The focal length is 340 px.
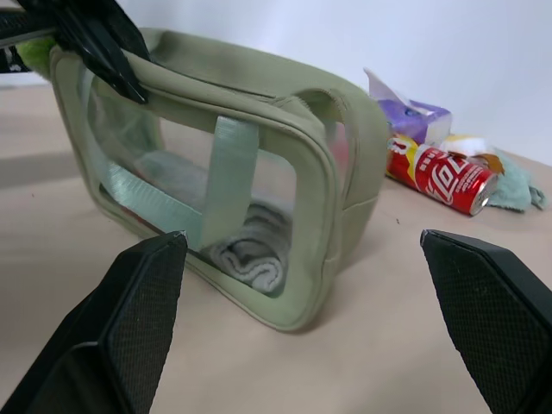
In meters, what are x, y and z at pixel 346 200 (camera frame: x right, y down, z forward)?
(0.046, -0.003, 0.214)

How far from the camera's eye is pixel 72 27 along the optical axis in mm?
217

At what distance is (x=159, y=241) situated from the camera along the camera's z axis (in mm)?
89

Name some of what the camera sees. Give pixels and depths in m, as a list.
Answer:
- keychain (32, 53): 0.260 m

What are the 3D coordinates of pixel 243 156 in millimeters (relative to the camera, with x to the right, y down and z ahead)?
(-17, -28, 195)

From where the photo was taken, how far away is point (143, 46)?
0.241m

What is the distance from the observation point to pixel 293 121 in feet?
0.562

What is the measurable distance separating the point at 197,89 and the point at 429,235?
0.147 metres

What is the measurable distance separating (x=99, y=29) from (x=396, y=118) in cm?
39.6

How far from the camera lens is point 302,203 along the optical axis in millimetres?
193

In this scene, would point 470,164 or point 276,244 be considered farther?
point 470,164

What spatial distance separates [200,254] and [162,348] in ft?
0.640

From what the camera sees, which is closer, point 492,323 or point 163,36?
point 492,323

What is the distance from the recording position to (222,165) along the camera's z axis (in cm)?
20.2

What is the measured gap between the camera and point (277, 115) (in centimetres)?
17.3

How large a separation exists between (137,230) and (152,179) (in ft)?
0.174

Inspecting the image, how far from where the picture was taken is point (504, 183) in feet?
1.442

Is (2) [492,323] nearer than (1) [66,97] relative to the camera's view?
Yes
